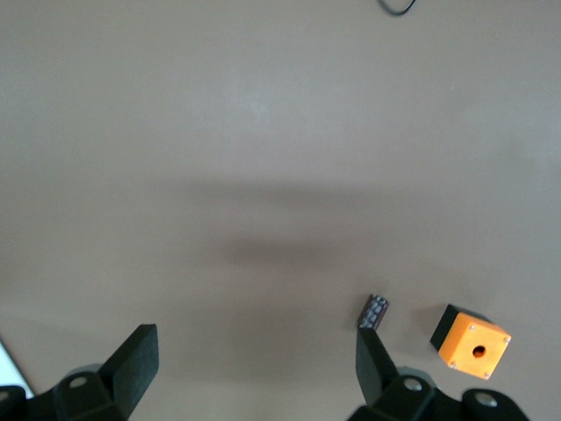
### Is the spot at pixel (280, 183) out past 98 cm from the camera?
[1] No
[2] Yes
[1]

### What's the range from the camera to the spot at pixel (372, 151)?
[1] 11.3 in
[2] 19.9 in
[2]

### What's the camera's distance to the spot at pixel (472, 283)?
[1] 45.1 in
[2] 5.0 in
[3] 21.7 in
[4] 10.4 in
[3]

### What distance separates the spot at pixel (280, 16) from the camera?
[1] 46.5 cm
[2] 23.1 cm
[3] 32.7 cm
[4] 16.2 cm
[1]

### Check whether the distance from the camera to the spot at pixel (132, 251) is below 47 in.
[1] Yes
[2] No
[1]

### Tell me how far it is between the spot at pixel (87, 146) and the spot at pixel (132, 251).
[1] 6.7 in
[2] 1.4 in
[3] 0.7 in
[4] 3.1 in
[1]

